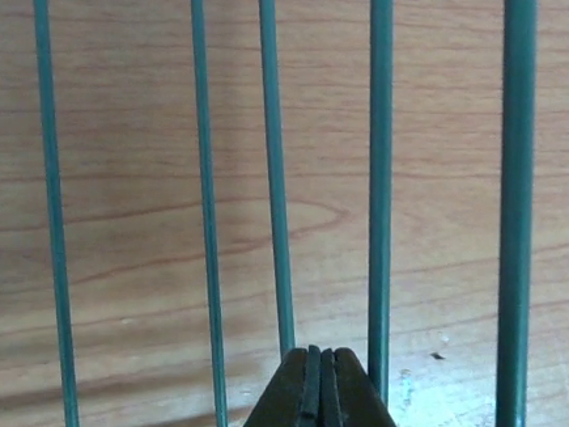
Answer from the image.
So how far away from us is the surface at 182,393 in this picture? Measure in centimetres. The depth is 13 centimetres.
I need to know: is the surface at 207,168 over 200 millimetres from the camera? No.
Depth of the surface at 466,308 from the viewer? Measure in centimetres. Approximately 15 centimetres.
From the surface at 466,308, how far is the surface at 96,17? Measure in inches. Roughly 5 inches in a straight line.
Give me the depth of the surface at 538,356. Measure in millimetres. Looks like 158 millimetres.
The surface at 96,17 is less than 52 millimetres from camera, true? No.
